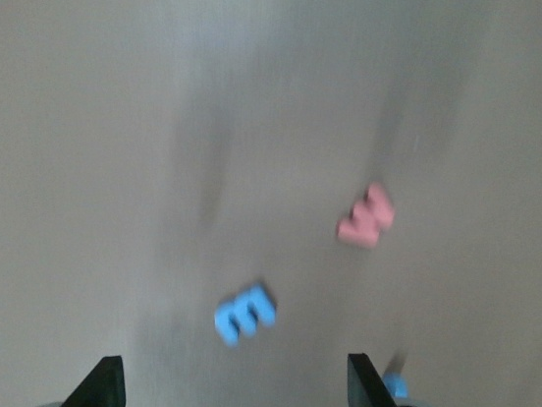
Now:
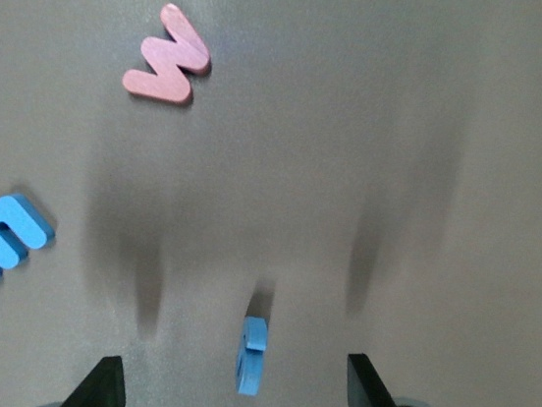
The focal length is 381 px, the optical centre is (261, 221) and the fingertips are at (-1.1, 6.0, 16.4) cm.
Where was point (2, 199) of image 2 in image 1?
[255, 291]
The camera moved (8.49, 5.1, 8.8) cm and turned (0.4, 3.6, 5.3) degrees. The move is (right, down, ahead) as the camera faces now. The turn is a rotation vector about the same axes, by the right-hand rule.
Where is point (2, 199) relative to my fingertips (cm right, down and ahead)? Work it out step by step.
Same point in image 1: (255, 291)
Lens distortion: small
Without the rotation = (255, 291) rotated by (-0.4, -3.6, -5.3) degrees = (238, 295)
Disparity in x = 238 − 2 = 236 px
Pixels from centre = 238 − 261 = -23 px
Depth = (focal length × move right − pixels from centre × move ahead) / disparity = (381 × 8.49 − (-23) × 8.8) / 236 = (3234.69 − (-202.4)) / 236 = 3437.09 / 236 = 14.6 cm
Right of the camera ≈ -10.1 cm
Down from the camera ≈ -0.9 cm
From the fingertips = (right, down, depth) − fingertips = (-10.1, -0.9, 14.6) − (-1.1, 6.0, 16.4) = (-9.0, -6.9, -1.8) cm
Between the fingers? no
